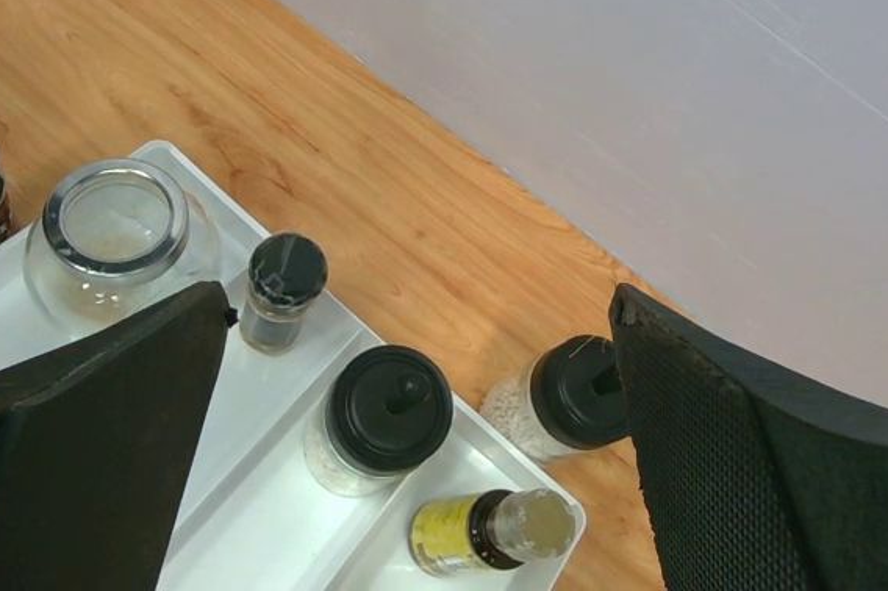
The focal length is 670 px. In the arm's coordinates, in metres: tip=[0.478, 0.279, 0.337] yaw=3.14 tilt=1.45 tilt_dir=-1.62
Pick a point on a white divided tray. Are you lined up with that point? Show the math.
White divided tray: pixel (266, 535)
Where the gripper would land if lowered vertically: (264, 512)
Offset right in the picture ≈ 0.003 m
Offset up in the picture ≈ -0.012 m
Picture right, in the arm's axes = (cos(yaw), sin(yaw)) = (cos(3.14), sin(3.14)) = (-1.000, 0.002)
Picture up, in the arm's axes = (-sin(yaw), cos(yaw)) = (-0.002, -1.000)
Move = offset right · picture right + offset up · picture up = 0.003 · (-1.000, 0.002) + (-0.012) · (-0.002, -1.000) = (-0.003, 0.012) m
Target = tip + move = (0.478, 0.279) + (-0.003, 0.012) = (0.475, 0.291) m
Length of the move = √((-0.003)² + 0.012²) = 0.012 m
Lined up (within 0.02 m)? 0.012 < 0.02, so yes
